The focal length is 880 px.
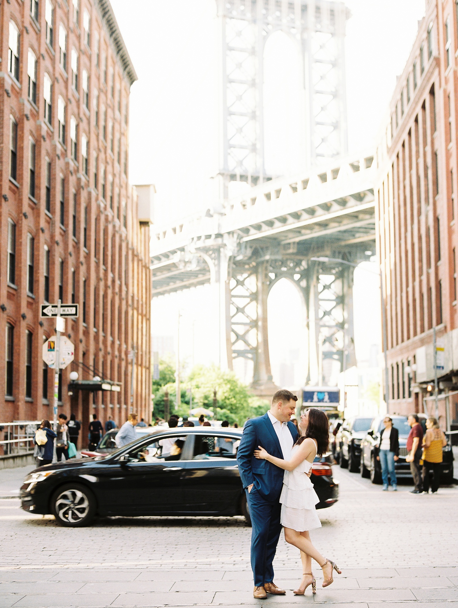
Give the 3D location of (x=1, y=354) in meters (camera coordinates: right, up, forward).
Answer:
(-6.79, -1.51, 26.35)

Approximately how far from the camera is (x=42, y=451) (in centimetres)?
1763

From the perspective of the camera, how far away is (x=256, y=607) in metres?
6.78

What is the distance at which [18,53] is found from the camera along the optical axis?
30.1 meters

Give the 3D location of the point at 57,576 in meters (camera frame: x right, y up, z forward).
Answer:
(-1.61, -2.56, 8.28)

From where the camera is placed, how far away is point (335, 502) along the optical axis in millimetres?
13034

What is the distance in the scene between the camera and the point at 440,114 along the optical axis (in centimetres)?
4130

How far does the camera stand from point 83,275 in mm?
40097

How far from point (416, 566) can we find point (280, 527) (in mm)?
2153

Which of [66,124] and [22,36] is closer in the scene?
[22,36]

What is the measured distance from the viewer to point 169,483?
12105 millimetres

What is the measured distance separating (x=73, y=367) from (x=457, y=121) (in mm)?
19526

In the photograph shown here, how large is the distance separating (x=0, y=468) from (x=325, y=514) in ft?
40.4

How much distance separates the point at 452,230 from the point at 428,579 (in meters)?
33.0

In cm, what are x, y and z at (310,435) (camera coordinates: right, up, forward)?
(68, -110, 736)

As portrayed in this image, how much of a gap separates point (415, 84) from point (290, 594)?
151 ft

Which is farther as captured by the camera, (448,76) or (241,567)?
(448,76)

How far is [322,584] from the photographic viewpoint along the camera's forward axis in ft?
25.0

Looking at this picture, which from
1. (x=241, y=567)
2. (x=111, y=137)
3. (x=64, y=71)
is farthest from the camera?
(x=111, y=137)

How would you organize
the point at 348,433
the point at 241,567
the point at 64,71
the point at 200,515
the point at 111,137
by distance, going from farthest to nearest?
1. the point at 111,137
2. the point at 64,71
3. the point at 348,433
4. the point at 200,515
5. the point at 241,567

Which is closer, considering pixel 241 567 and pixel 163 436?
pixel 241 567

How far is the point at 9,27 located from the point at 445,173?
795 inches

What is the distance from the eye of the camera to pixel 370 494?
59.4 ft
